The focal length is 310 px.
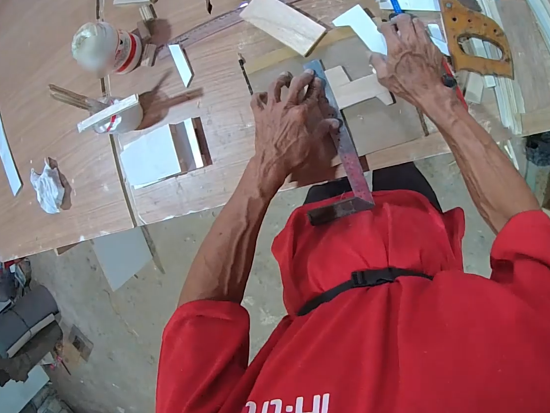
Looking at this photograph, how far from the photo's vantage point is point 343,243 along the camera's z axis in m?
0.427

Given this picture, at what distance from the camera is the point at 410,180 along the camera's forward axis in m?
0.680

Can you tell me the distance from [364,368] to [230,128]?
41.6cm

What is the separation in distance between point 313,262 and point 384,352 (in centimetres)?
23.2

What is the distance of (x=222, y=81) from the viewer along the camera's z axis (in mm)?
481

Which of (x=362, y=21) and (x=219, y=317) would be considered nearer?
(x=219, y=317)

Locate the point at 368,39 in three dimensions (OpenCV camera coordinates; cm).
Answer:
(13.8, -25.8, 40.4)

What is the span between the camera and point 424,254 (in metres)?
0.383

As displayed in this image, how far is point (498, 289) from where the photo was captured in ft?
0.734

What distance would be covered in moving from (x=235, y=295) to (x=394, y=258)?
0.687 ft

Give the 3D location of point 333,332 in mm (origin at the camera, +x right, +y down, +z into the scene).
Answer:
(51, 119, 265)

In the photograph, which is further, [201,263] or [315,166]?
[315,166]

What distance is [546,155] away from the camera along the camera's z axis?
3.220ft

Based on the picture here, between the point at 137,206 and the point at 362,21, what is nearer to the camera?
the point at 362,21

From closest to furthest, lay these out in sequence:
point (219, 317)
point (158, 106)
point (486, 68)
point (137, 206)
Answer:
point (219, 317), point (486, 68), point (158, 106), point (137, 206)

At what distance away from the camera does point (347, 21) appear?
402 mm

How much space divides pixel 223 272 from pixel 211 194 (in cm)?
21.3

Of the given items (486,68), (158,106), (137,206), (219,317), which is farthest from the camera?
(137,206)

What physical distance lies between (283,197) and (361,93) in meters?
0.850

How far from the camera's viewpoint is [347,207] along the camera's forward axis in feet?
1.636

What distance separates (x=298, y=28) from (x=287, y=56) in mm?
50

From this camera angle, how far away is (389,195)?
536mm

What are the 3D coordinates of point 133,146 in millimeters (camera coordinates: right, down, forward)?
(-255, -100, 492)
